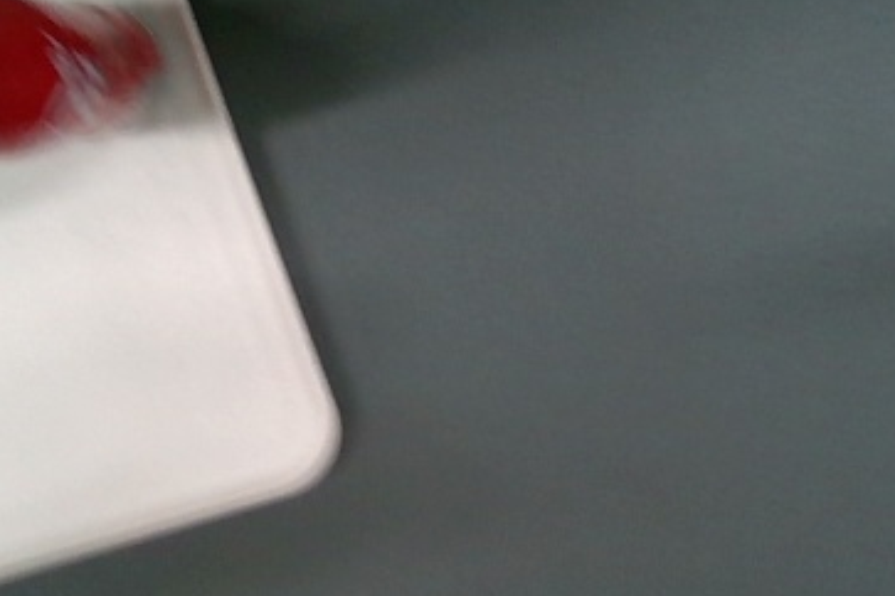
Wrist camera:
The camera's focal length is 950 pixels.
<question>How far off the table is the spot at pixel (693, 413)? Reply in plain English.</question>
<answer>Relative to the table, the height of the spot at pixel (693, 413) is 0.000 m.</answer>
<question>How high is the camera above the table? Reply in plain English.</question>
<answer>The camera is 0.407 m above the table.</answer>
